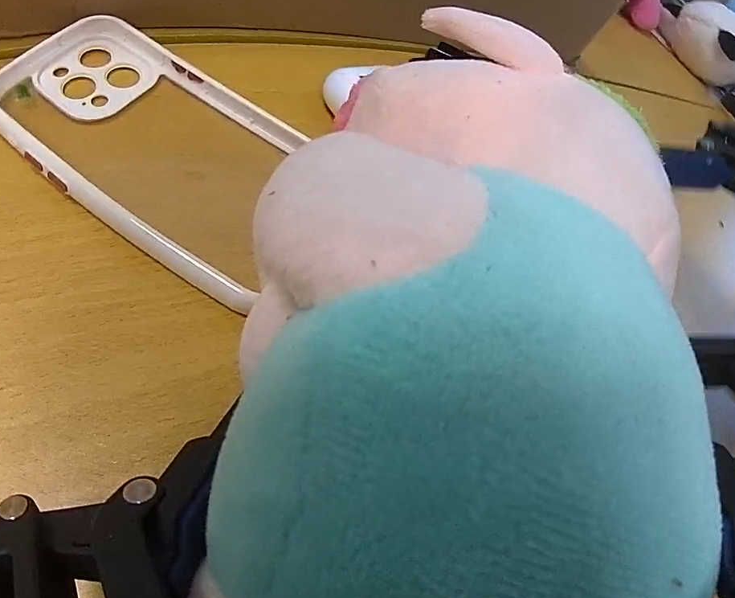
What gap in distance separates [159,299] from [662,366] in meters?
0.130

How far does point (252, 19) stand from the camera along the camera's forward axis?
0.620ft

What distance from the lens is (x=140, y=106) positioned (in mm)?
163

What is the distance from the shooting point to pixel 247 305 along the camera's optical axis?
14.4cm

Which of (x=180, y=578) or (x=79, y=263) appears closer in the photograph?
(x=180, y=578)

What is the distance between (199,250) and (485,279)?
110 mm

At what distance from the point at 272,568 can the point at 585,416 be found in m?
0.046

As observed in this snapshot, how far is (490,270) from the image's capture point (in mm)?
64

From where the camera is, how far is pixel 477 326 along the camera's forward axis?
0.060 m

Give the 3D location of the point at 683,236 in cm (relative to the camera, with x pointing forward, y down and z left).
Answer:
(27.8, -3.8, -20.8)

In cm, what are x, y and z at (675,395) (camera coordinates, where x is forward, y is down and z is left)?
(5.7, 1.4, -4.1)

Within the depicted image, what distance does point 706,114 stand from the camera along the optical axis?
18.91 inches

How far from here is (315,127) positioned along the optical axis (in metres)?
0.196

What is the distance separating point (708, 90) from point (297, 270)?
2.571 feet

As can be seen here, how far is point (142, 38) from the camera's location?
0.161 meters

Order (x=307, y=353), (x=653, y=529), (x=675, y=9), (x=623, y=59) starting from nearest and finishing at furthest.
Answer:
(x=653, y=529), (x=307, y=353), (x=623, y=59), (x=675, y=9)

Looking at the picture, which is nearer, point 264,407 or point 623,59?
point 264,407

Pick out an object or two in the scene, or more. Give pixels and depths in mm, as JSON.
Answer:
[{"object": "white-rimmed phone case", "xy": [131, 145], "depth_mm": 155}]
